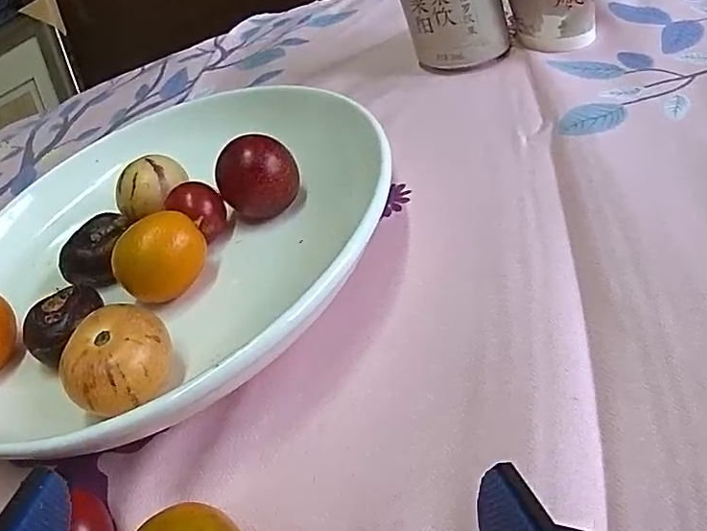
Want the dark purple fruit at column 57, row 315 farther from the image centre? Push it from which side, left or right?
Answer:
right
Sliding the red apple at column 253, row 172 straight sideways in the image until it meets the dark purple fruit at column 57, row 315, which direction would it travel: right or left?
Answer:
left
